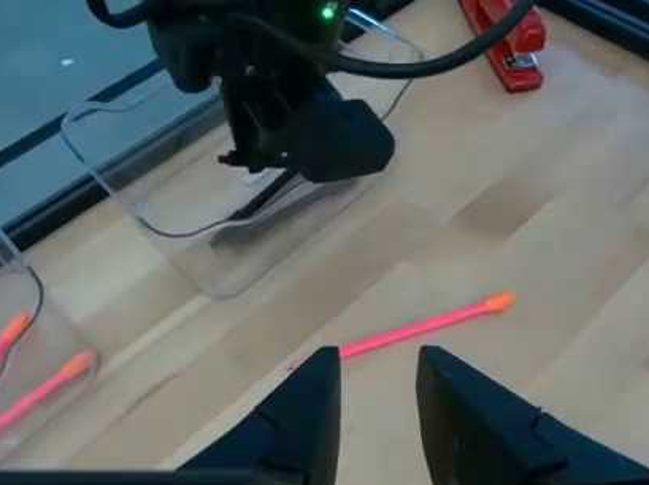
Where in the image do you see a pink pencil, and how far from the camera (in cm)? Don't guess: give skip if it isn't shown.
(427, 327), 40.5 cm
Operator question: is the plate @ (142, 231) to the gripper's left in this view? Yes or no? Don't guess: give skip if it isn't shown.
skip
